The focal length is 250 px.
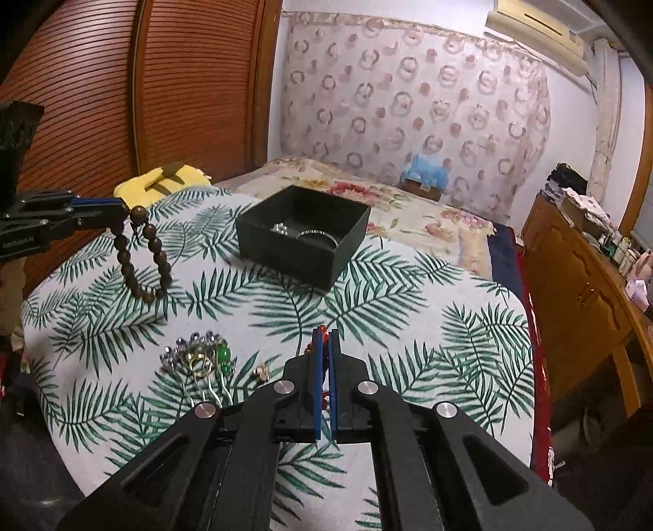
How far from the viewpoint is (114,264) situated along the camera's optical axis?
0.276m

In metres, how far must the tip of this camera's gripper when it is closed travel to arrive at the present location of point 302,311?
0.129

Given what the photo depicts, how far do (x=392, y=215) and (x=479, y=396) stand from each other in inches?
40.31

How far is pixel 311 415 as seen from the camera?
7.1 cm

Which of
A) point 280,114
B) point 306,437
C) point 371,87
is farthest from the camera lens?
point 280,114

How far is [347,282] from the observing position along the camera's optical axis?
296mm

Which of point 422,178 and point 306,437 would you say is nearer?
point 306,437

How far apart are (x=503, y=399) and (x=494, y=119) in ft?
6.844

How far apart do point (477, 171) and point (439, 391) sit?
2.061 metres

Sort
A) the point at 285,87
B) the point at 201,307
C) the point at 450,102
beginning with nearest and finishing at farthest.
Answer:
the point at 201,307 → the point at 450,102 → the point at 285,87

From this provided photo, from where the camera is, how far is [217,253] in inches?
12.39

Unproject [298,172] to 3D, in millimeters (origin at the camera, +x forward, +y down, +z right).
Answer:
(1332, -585, -152)

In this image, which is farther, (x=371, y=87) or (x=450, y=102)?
(x=371, y=87)

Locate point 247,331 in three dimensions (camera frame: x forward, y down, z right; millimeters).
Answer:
(230, 53, -75)

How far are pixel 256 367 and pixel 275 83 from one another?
2.485 meters

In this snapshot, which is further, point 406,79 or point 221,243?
point 406,79

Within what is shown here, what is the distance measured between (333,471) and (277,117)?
256.2 cm

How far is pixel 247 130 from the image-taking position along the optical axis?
4.007 ft

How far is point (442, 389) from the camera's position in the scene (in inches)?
7.76

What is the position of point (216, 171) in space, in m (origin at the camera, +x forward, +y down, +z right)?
(1.158, -0.550, -0.570)

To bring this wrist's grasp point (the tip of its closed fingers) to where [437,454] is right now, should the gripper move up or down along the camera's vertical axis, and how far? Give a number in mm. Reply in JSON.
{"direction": "down", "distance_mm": 16}

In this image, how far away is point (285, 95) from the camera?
1873 millimetres

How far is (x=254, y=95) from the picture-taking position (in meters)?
1.106

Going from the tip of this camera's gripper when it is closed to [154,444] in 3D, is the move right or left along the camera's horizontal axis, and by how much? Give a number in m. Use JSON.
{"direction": "left", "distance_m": 0.050}

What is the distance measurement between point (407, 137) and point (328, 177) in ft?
3.128

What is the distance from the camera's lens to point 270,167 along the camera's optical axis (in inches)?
52.09

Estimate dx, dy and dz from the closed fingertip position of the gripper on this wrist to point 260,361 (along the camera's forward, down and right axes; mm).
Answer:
(78, 39, -58)
